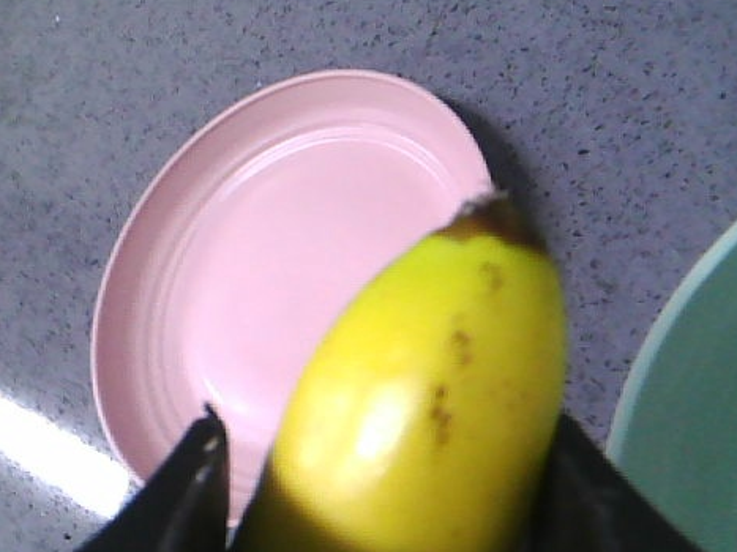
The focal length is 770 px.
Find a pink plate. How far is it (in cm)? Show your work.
Position in the image: (330, 167)
Endpoints: (117, 452), (401, 79)
Size in pixels = √((401 − 117)² + (452 − 79)²) = 469 px
Real size ≈ 19.8 cm
Depth = focal length × real size / size in pixels = 770 × 19.8 / 469 = 32.5 cm
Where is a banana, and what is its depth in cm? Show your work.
Position in the image: (379, 530)
Endpoints: (292, 399), (533, 493)
Size in pixels = √((533 − 292)² + (493 − 399)²) = 259 px
Real size ≈ 3.2 cm
Depth = focal length × real size / size in pixels = 770 × 3.2 / 259 = 9.5 cm
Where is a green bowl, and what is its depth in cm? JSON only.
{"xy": [734, 431], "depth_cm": 18.2}
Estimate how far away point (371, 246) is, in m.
0.32
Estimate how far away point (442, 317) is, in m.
0.09
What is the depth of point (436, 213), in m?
0.31
